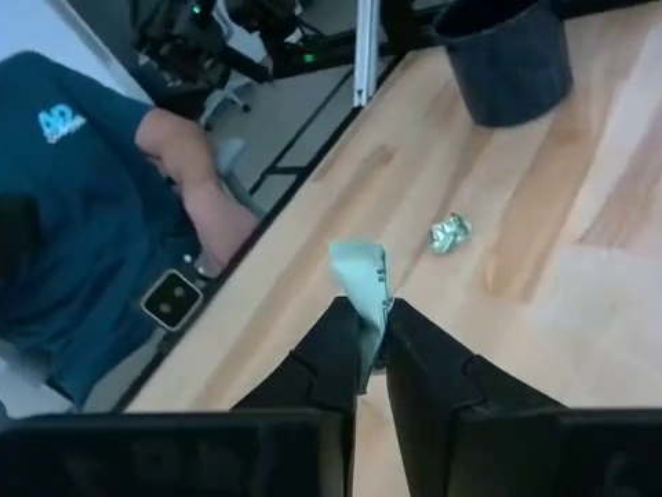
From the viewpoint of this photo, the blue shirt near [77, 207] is 77.4 cm away.
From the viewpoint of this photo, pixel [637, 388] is 20.4 cm away.
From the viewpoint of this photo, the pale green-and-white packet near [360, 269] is 11.0 cm away.
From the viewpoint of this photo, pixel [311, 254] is 39.5 cm away.
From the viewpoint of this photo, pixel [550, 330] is 24.3 cm away.
